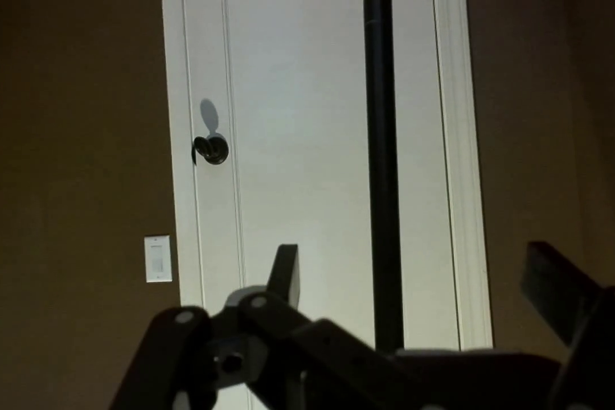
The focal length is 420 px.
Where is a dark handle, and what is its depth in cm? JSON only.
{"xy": [210, 147], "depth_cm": 99.1}
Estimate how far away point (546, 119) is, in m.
0.821
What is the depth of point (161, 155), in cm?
105.4
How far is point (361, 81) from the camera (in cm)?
91.4
